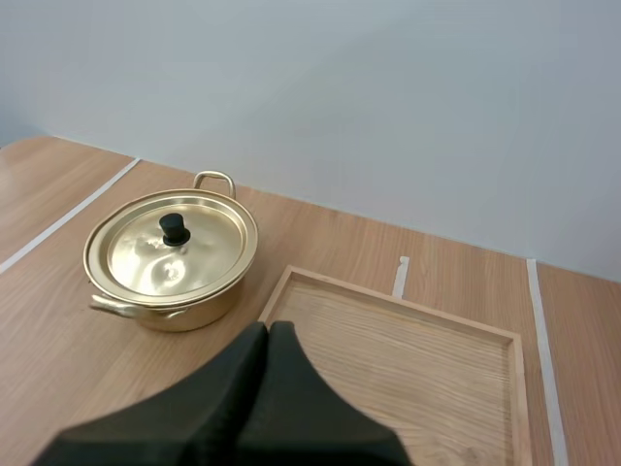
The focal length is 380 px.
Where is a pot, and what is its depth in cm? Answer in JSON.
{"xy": [169, 259], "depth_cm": 36.1}
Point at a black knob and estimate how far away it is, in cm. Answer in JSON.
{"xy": [176, 232], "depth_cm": 36.8}
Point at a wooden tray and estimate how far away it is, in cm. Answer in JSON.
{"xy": [439, 376], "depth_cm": 36.3}
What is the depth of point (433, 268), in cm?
47.7
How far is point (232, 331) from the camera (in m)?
0.394
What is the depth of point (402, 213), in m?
0.517
